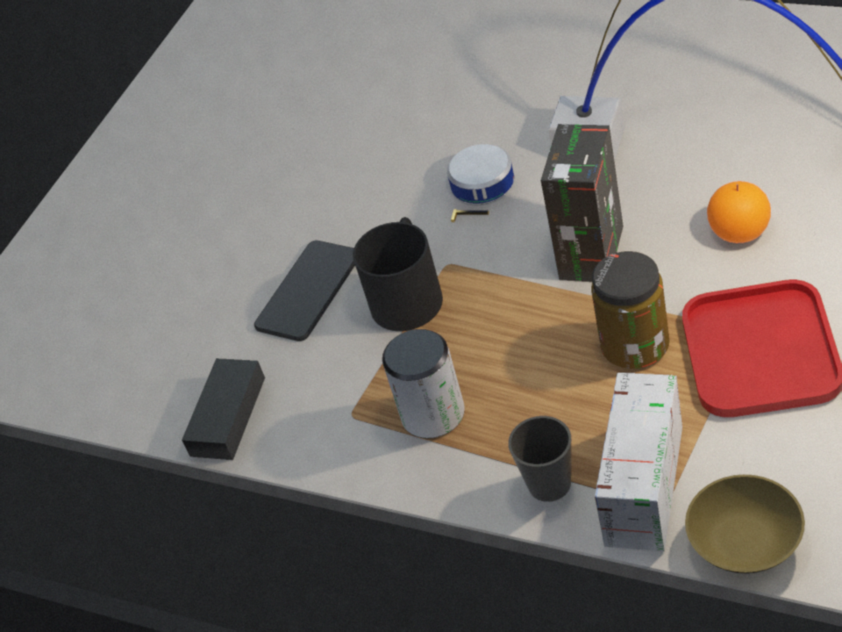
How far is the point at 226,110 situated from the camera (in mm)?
2181

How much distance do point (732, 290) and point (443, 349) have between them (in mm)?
358

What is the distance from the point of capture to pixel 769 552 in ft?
4.913

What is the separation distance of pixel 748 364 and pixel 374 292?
0.440m

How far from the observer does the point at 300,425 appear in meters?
1.740

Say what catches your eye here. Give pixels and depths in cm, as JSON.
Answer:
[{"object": "box", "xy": [639, 462], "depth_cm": 149.7}, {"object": "block", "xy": [224, 409], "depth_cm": 173.7}]

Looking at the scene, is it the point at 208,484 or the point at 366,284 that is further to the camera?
the point at 208,484

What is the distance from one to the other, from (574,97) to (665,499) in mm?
648

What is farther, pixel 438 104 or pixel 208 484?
pixel 208 484

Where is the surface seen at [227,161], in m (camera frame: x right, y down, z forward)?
(-0.272, -0.218, 2.100)

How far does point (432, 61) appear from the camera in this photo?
2161mm

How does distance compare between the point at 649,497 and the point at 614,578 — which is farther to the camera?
the point at 614,578

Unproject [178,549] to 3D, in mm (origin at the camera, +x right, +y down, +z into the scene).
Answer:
(-457, 439, 2812)

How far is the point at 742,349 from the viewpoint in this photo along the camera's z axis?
1.680 meters

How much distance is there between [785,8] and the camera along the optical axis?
172.2cm

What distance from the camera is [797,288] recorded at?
172.1 cm

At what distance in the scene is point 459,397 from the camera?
1674 mm

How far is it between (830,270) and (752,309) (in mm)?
108
